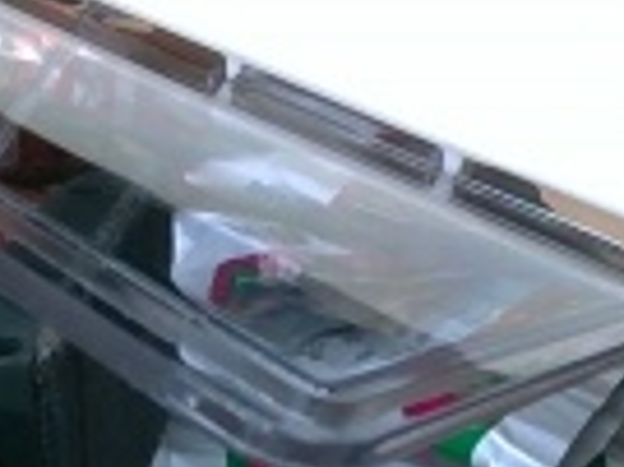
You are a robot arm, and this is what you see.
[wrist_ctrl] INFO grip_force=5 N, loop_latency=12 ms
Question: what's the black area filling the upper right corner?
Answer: It's white there, not black.

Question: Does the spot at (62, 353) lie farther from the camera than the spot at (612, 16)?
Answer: nope

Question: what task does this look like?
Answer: Possibly opening or closing a clear plastic container.

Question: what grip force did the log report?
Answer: The log reported a grip force of 5 N.

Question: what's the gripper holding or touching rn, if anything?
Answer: Can't tell, no fingers clearly visible.

